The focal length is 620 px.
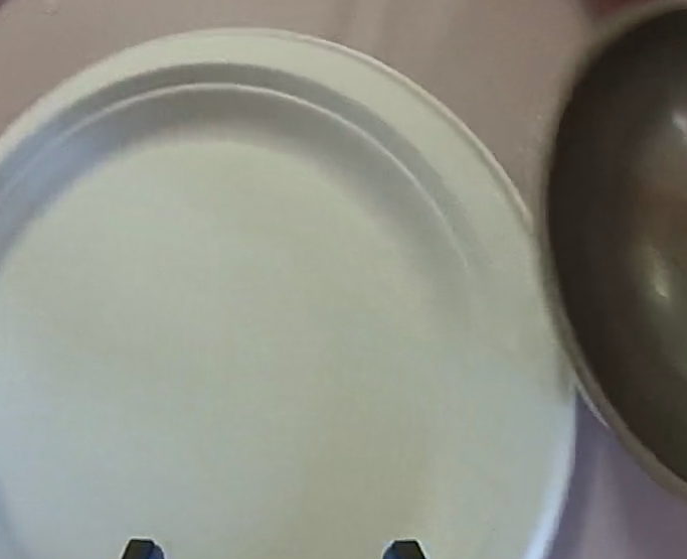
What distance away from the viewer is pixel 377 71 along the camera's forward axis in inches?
6.36

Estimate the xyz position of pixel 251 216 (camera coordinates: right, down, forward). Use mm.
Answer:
(-25, -18, 170)

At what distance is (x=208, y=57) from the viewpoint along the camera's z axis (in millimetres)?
164

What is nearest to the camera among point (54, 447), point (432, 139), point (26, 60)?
point (432, 139)

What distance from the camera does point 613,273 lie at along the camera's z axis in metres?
0.137

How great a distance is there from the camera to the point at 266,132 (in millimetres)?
170

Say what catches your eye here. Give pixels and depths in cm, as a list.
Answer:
- white plate (240, 388): 16.3 cm

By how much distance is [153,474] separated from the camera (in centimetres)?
16.4

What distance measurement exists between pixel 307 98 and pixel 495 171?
5.3 cm

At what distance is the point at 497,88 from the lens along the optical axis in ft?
0.570

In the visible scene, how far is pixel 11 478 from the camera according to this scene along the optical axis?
175mm

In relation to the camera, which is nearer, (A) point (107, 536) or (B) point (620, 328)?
(B) point (620, 328)

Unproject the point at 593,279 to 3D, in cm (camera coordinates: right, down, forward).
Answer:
(5.8, -0.2, 13.4)

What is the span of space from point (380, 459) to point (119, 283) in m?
0.093

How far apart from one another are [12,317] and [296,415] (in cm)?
10.3

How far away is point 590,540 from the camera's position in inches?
5.56

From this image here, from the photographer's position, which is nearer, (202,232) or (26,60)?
(202,232)

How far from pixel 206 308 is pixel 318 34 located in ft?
0.317
